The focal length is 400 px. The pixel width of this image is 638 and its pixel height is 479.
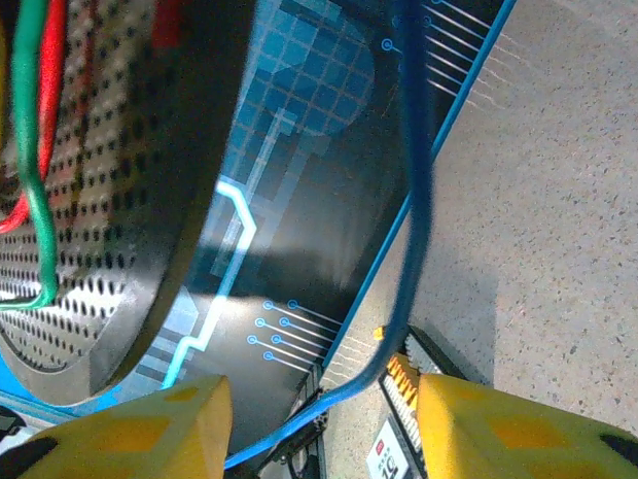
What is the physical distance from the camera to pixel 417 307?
43.7 centimetres

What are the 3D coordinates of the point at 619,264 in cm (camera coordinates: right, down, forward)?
(16.5, 1.4, 22.0)

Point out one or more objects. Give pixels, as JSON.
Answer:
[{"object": "blue cable", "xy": [419, 200]}]

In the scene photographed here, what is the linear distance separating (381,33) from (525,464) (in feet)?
2.17

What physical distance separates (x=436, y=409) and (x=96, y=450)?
60 mm

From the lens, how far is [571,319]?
0.23 meters

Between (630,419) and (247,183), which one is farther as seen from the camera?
(247,183)

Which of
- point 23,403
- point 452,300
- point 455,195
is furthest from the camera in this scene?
point 23,403

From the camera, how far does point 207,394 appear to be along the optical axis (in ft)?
0.26

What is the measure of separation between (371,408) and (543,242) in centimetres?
25.6

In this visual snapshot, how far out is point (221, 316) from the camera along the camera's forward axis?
27.78 inches

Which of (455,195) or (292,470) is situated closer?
(455,195)

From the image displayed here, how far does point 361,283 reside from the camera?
70.3 cm

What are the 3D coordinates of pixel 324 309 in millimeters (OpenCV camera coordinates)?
(10, 124, 711)

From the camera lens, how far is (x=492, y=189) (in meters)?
0.39

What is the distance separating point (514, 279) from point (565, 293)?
5.3cm

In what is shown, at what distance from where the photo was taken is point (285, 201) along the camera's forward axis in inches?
26.14

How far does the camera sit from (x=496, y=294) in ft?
1.03
